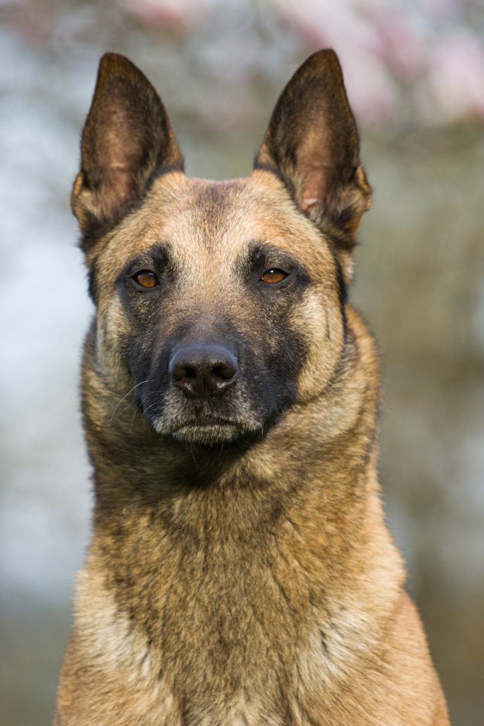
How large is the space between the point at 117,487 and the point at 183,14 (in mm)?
5054

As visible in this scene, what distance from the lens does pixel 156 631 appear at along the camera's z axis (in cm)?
370

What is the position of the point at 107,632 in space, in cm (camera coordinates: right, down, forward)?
(-48, 96, 376)

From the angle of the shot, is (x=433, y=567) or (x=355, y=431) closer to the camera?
(x=355, y=431)

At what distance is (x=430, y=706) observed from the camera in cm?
365

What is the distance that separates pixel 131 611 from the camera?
3782 millimetres

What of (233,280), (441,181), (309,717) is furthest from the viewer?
(441,181)

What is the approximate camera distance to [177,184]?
15.1 feet

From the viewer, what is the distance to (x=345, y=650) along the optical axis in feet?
11.9

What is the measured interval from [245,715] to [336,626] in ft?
1.48

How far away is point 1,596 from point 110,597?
28.4ft

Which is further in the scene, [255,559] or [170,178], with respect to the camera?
[170,178]

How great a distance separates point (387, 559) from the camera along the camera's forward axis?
13.0ft

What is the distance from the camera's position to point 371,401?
4157 mm

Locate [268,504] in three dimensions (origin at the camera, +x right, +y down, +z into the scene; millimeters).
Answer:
(97, 521, 3892)

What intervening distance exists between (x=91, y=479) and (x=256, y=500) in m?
0.70

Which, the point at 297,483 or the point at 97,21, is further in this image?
the point at 97,21

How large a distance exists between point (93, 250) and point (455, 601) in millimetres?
11721

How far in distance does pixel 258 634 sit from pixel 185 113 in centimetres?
679

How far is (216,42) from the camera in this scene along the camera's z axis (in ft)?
29.1

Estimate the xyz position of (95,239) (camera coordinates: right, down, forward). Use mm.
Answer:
(-637, -535, 4612)

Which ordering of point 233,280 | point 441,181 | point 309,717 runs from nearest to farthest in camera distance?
point 309,717 → point 233,280 → point 441,181

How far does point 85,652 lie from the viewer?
12.3ft
